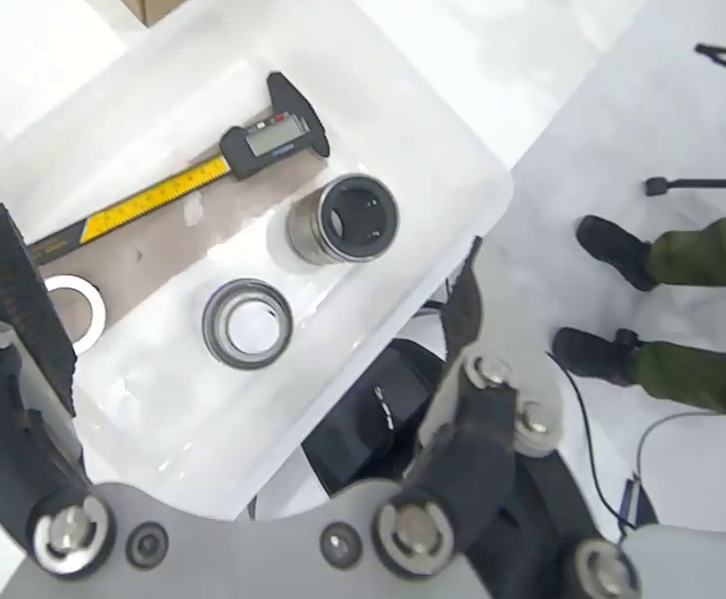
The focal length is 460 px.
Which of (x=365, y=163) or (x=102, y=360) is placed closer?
(x=102, y=360)

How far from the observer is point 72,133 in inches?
8.52

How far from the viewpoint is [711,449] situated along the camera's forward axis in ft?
4.914

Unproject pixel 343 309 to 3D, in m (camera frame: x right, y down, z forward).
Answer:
(-0.014, 0.007, 0.335)

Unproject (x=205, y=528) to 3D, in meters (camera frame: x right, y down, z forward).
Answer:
(-0.021, 0.031, 0.063)

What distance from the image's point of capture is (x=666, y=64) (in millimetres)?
1520

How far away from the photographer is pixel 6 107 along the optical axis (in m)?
0.243

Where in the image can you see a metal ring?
[247, 322]

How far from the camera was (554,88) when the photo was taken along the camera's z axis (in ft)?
1.348

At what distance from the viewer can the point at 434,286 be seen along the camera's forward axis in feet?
0.842

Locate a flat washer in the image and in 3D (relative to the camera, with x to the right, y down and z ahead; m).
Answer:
(80, 307), at (-0.177, 0.008, 0.263)

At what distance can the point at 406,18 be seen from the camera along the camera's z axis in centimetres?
35.7

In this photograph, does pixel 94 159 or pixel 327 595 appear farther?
pixel 94 159

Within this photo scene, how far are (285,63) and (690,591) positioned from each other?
1.646ft

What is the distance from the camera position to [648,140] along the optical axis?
1.466 meters

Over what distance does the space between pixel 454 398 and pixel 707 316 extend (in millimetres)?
1705

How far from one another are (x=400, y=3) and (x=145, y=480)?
1.322ft

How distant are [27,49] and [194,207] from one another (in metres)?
0.161

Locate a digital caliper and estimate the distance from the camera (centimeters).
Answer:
[196, 180], 28.3 centimeters

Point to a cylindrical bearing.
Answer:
(341, 216)
